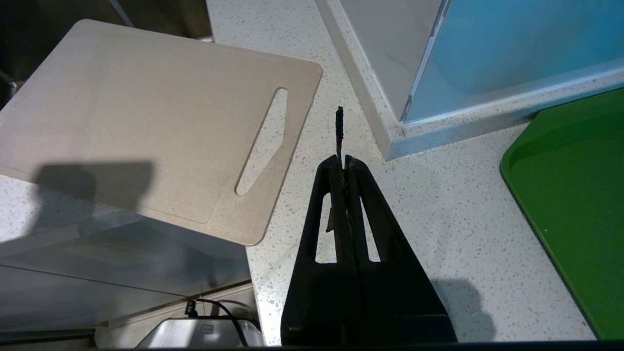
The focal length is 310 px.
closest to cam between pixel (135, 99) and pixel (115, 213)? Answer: Pixel (115, 213)
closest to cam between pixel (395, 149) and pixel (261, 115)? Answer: Pixel (395, 149)
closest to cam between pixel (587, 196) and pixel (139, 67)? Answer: Pixel (587, 196)
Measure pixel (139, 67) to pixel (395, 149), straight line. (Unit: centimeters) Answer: Approx. 34.9 cm
